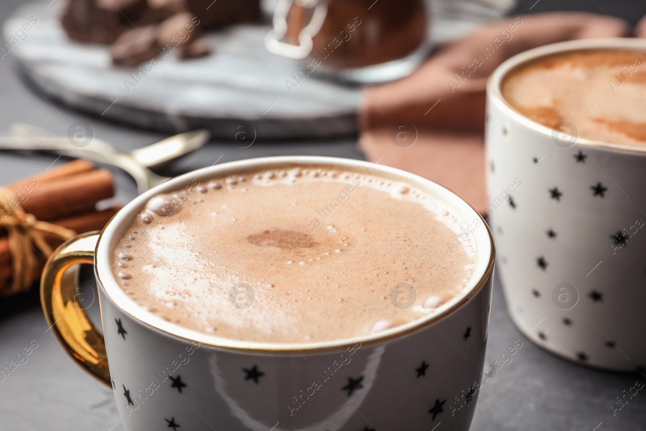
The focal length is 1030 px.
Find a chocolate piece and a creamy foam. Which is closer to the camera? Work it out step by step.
Chocolate piece: pixel (135, 46), depth ≈ 49.0 cm
Creamy foam: pixel (293, 256), depth ≈ 24.7 cm
Compare the depths: 24.7 < 49.0
Closer: creamy foam
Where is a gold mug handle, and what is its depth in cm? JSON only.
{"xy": [70, 306], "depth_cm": 26.6}
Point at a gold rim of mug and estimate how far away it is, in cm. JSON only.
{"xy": [301, 346], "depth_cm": 21.1}
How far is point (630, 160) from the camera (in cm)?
27.2
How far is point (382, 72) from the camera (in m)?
0.473
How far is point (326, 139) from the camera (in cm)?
44.1
